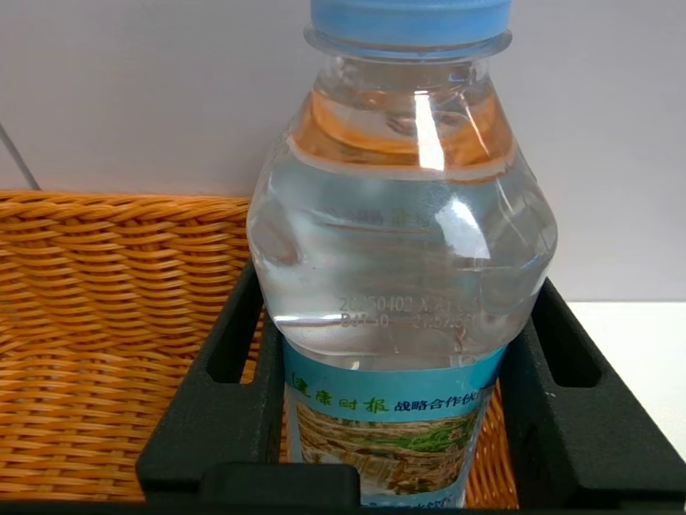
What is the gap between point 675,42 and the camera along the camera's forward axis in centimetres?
16.1

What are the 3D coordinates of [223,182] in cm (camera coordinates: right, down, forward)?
(-5.1, -3.2, 20.0)

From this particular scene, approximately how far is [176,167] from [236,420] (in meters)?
0.143

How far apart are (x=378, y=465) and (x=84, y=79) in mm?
157

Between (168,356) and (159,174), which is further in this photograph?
(168,356)

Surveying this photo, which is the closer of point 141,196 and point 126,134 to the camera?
point 126,134

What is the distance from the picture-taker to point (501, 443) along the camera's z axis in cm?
18.1

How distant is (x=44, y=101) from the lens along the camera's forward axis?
167 millimetres

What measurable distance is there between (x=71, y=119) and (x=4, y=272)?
8.4cm

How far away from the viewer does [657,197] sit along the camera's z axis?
222 mm

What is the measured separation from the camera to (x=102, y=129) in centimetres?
17.7

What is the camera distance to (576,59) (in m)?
0.164

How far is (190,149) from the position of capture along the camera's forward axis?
0.186m

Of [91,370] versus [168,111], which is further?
[91,370]

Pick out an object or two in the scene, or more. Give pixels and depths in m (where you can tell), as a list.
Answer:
- basket [25,322]: 0.226 m
- bottle [401,237]

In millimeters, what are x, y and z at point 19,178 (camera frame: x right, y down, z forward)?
(-135, -33, 194)

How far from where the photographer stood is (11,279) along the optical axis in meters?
0.210

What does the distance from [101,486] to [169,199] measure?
125mm
